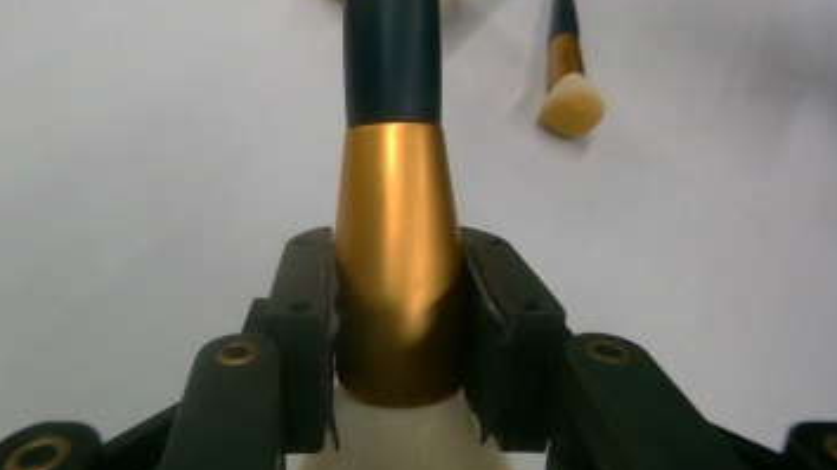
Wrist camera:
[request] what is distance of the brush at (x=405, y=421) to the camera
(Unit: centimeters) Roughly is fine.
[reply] approximately 8 centimeters
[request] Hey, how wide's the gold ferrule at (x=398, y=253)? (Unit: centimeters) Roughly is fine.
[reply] approximately 2 centimeters
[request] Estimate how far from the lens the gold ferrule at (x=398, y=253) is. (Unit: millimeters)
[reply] approximately 72 millimeters
